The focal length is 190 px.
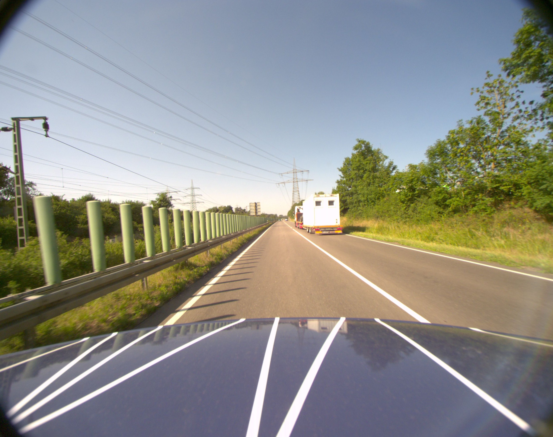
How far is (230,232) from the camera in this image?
12.4 m

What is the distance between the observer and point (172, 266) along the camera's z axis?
16.8 ft

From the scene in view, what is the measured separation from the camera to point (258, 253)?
9655 mm

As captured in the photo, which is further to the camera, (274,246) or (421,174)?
(421,174)

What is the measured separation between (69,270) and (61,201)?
45788mm

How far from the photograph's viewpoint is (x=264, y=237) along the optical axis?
17.5 meters

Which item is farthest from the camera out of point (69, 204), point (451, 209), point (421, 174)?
point (69, 204)

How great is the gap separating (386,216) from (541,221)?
1050cm

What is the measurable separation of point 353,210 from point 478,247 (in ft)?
61.5

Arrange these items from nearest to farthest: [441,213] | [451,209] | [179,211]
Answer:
[451,209] < [441,213] < [179,211]

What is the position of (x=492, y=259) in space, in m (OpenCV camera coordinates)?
(7.12, 1.29, 6.45)

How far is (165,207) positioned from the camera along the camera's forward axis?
181ft

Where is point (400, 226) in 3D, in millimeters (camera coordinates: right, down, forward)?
(9983, 493, 15803)

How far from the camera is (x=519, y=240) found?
24.2 feet

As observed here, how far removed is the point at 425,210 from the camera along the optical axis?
46.4ft

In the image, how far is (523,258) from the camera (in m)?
6.83

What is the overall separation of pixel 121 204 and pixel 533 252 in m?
57.6

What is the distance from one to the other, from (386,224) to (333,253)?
12229 millimetres

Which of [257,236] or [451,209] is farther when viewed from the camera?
[257,236]

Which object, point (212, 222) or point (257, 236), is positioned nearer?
point (212, 222)

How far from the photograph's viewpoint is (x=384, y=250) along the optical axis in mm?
9280

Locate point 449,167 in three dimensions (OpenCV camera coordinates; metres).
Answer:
(11.62, -3.60, 13.12)

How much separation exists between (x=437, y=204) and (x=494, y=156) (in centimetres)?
414
